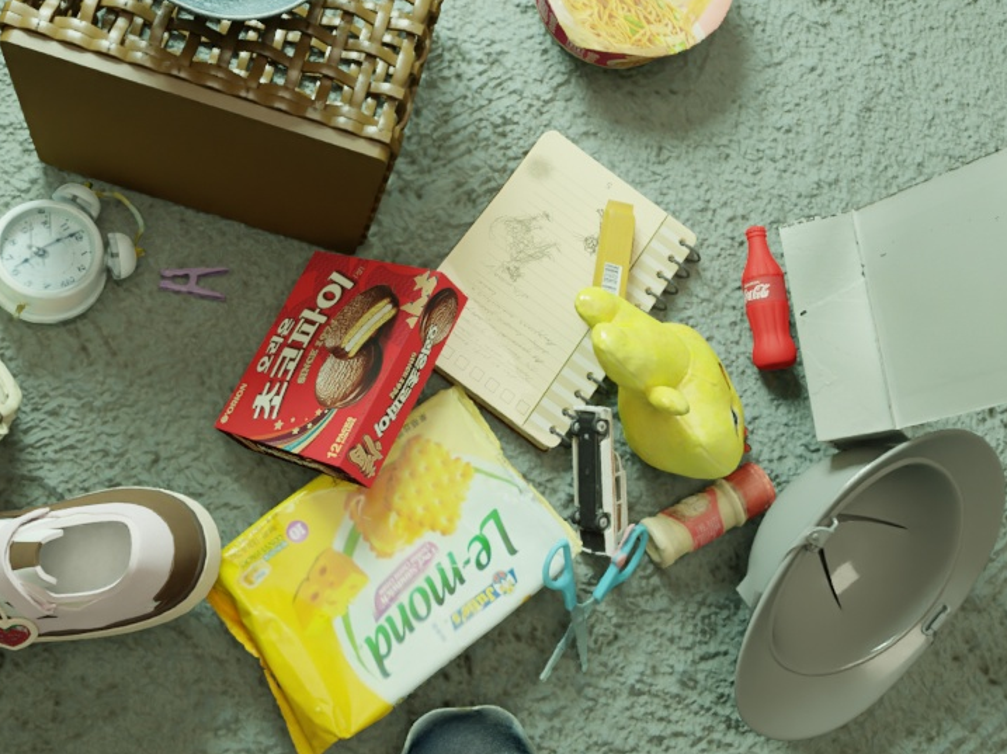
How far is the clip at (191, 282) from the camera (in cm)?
96.5
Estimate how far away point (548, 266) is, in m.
1.017
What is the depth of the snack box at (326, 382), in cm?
92.0
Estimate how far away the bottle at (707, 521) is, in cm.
100.1
